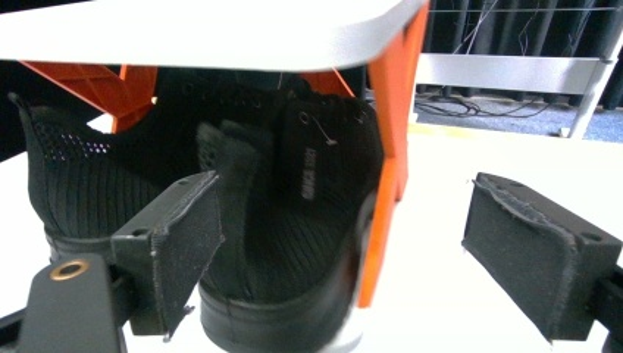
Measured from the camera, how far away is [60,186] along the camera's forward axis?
187mm

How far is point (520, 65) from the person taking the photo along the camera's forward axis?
1.408m

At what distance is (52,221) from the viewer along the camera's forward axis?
19.2 centimetres

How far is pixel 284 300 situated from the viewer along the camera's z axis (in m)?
0.151

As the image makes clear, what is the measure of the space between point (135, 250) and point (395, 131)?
0.139m

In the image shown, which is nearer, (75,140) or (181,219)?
(181,219)

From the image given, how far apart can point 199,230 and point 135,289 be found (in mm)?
22

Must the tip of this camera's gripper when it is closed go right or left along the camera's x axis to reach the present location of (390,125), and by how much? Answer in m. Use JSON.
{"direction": "right", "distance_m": 0.030}

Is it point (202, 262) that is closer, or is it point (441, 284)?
point (202, 262)

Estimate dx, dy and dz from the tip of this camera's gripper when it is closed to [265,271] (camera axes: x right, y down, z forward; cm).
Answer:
(-3.0, 3.8, 3.8)

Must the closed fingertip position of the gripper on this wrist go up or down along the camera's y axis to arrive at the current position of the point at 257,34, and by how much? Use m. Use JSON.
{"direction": "up", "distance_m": 0.049}

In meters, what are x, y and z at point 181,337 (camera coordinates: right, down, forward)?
(-0.079, 0.098, 0.193)

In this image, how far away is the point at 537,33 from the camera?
1598mm

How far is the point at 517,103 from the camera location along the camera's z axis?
6.211ft

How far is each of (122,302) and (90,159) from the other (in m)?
0.168

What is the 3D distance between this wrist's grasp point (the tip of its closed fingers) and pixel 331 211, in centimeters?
8.4

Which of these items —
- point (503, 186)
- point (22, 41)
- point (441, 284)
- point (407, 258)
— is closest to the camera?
point (503, 186)

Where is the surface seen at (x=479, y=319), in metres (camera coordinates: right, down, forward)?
(0.102, 0.087, 0.192)

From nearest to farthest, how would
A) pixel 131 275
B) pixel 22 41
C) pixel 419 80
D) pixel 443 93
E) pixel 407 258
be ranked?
pixel 131 275 → pixel 22 41 → pixel 407 258 → pixel 419 80 → pixel 443 93

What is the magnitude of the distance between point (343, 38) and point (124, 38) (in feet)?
0.252

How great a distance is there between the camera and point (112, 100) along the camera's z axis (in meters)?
0.265

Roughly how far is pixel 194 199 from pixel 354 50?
0.203ft

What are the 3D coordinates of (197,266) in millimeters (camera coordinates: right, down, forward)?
(-30, 24, 86)

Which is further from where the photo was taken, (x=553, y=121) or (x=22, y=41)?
(x=553, y=121)

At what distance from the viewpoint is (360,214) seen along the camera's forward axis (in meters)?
0.203

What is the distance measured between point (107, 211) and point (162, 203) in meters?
0.154

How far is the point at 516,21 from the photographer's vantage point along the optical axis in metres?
1.611
